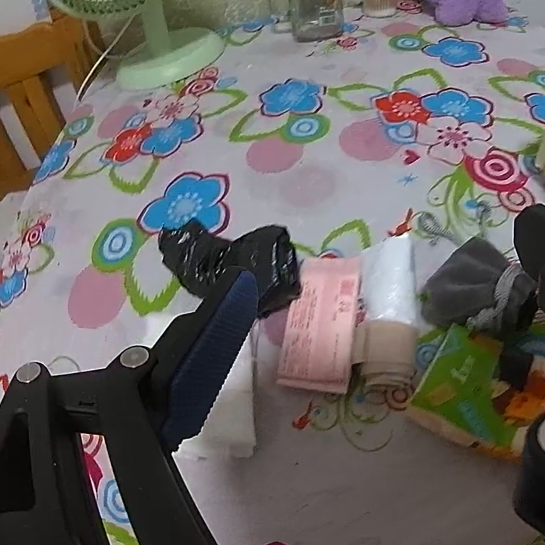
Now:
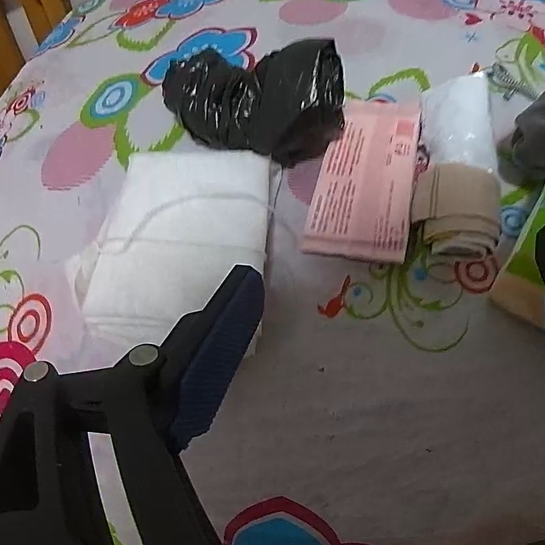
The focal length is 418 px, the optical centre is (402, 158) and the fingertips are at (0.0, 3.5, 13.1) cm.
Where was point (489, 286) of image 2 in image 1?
[407, 406]
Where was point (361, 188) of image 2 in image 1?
[315, 340]
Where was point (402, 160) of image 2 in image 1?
[344, 315]
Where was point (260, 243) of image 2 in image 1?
[249, 384]
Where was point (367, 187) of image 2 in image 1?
[319, 339]
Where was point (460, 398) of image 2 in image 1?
[386, 481]
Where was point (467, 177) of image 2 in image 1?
[390, 331]
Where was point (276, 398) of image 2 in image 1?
[267, 482]
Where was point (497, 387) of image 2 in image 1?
[410, 474]
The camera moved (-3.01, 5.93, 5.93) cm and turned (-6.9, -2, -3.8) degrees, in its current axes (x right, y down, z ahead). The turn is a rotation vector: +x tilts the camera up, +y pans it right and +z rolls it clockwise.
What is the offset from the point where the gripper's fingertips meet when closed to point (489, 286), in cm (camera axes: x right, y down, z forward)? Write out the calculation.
Match in image 1: (407, 406)
Lens distortion: too large to triangulate
Depth ≈ 14.7 cm
Right of the camera ≈ 3.2 cm
Down from the camera ≈ 4.7 cm
From the fingertips = (right, down, depth) − fingertips = (3.2, 4.7, 14.7) − (0.0, 3.5, 13.1) = (3.2, 1.2, 1.6) cm
If I closed now, would that point be between the fingertips? maybe
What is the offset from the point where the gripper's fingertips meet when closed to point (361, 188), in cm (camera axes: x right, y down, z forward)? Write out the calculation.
Match in image 1: (315, 340)
Lens distortion: too large to triangulate
Depth ≈ 16.7 cm
Right of the camera = (x − centre x) × depth ÷ focal length = (361 − 402) × 16.7 ÷ 418 = -1.6 cm
Down from the camera = (y − centre y) × depth ÷ focal length = (188 − 158) × 16.7 ÷ 418 = 1.2 cm
From the fingertips = (right, down, depth) − fingertips = (-1.6, 1.2, 16.7) − (0.0, 3.5, 13.1) = (-1.6, -2.3, 3.6) cm
If I closed now, would that point be between the fingertips? no
